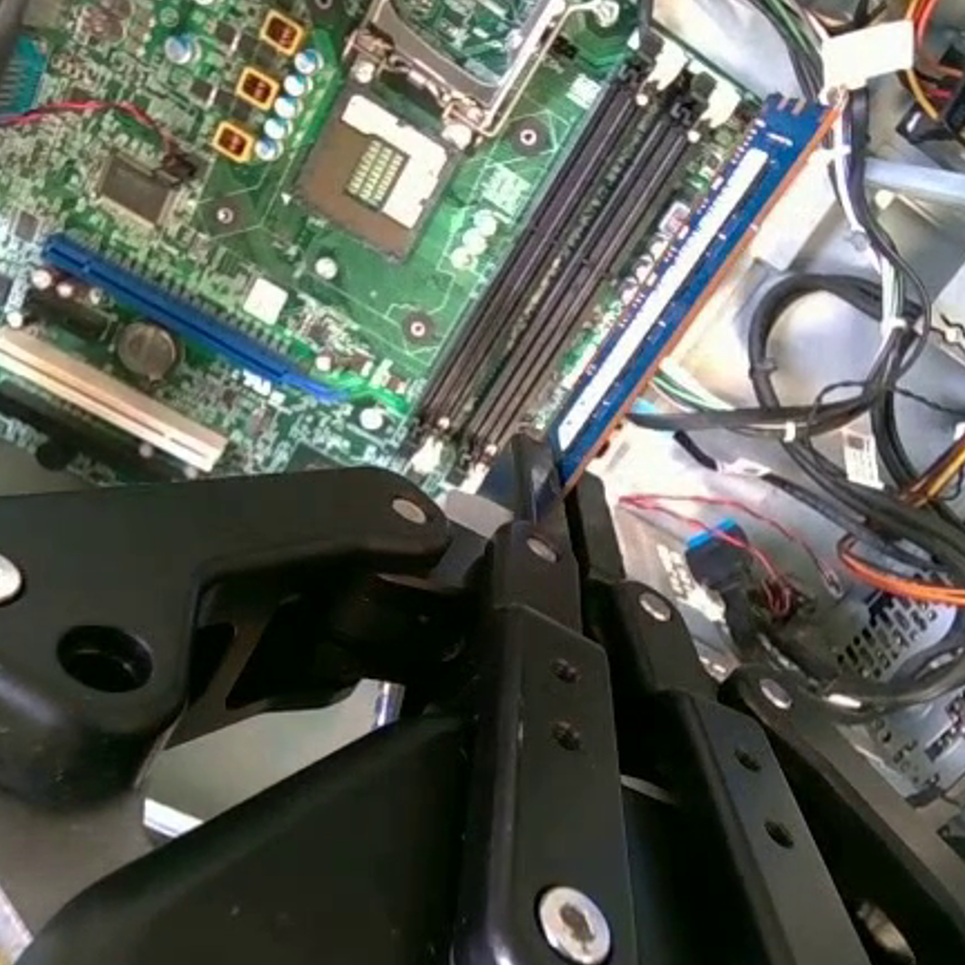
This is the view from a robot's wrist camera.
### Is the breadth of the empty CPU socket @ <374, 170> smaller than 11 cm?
yes

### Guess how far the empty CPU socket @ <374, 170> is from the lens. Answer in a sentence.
Relative to the camera, the empty CPU socket @ <374, 170> sits at a depth of 29.6 cm.

